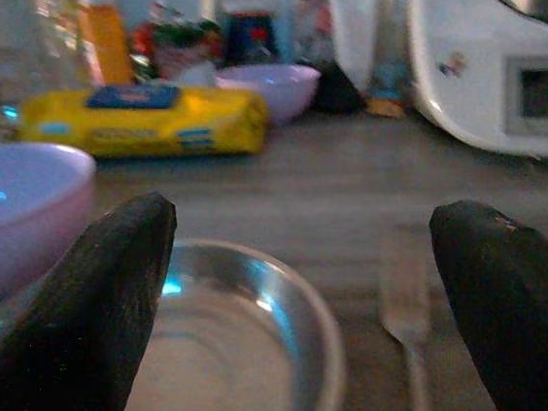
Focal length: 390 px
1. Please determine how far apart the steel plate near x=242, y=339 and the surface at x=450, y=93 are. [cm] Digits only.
31.5
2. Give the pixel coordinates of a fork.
x=405, y=314
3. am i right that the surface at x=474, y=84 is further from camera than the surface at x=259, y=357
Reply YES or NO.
YES
